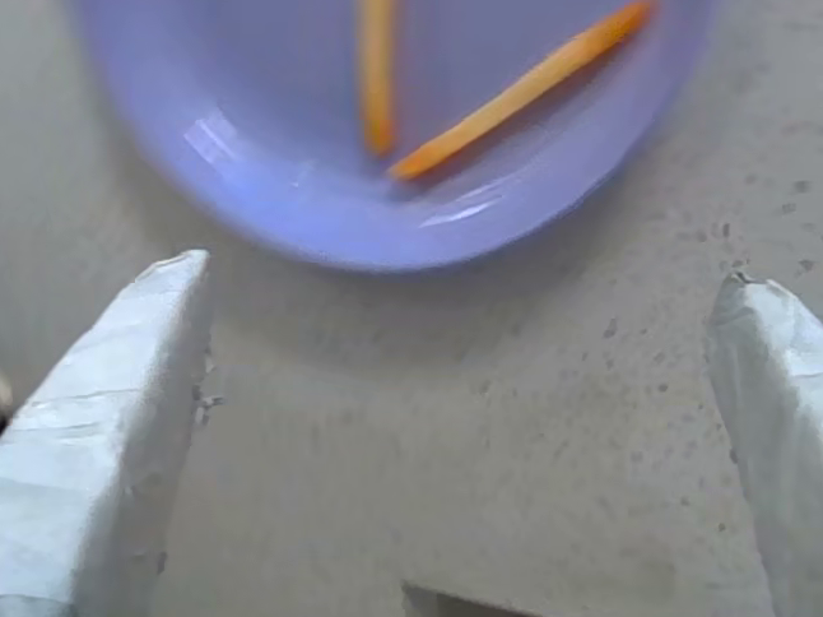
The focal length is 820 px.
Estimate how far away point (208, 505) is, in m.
0.360
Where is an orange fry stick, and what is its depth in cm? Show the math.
Position in the image: (614, 29)
Endpoints: (396, 176), (656, 0)
Span in pixels = sqrt((656 - 396)**2 + (176 - 0)**2) = 314 px
Physical span ~ 8.7 cm
Distance from the camera = focal length * physical span / span in pixels = 820 * 8.7 / 314 = 22.7 cm
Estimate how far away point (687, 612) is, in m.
0.292
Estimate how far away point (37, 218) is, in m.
0.320
